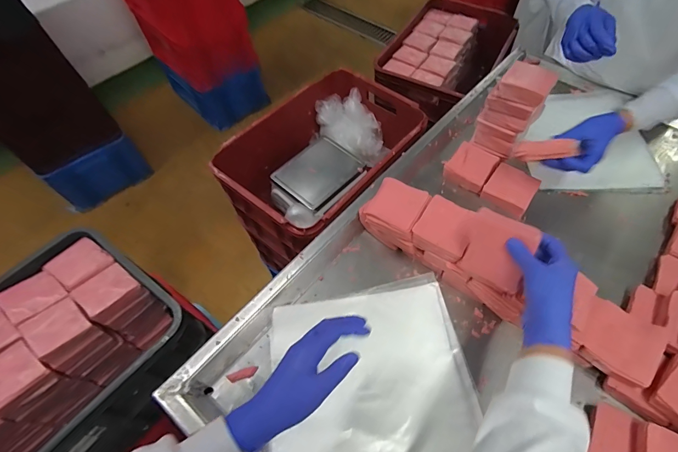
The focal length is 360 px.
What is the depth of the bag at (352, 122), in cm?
111.3
